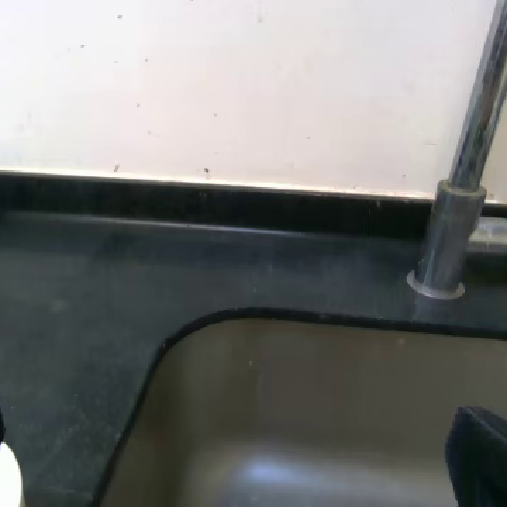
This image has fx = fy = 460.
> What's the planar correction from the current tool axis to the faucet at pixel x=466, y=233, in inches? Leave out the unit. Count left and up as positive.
(-7.5, -3.2)
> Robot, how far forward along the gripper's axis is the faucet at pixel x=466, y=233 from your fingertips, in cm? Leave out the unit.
26.9
